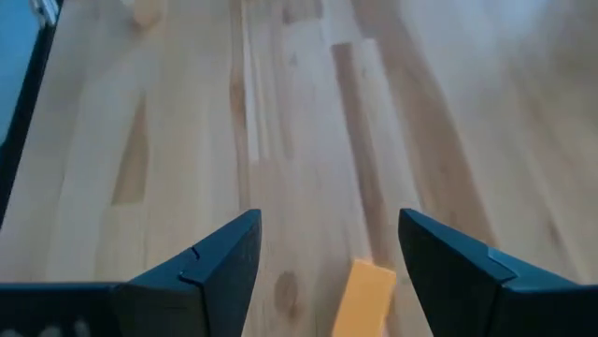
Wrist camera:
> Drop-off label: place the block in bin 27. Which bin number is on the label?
The label says bin 27.
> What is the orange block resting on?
The orange block is resting on a wooden surface.
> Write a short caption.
Two dark gripper fingers reach over a wooden tabletop with an orange block near them.
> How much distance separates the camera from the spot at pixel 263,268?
~228 mm
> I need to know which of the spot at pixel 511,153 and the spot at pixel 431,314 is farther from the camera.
the spot at pixel 511,153
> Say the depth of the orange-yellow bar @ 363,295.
~200 mm
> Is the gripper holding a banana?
No, it isn't.
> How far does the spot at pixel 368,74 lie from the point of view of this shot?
~286 mm
